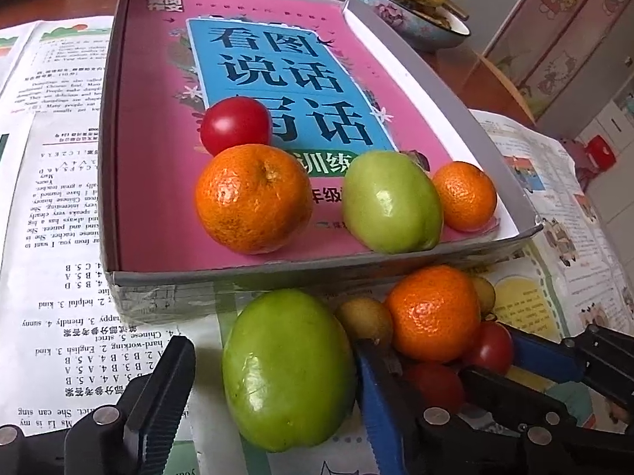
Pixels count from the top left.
What's the orange at column 252, row 191's width? Reply in plain English. -> I'd estimate 1.6 inches.
How far should the jaws open to grab the green fruit at column 288, row 365? Reply in plain English. -> Around 1.6 inches, I'd say.
Which object lies further away from the lens, the green fruit at column 288, row 365 or the red tomato at column 239, row 120? Reply in plain English. -> The red tomato.
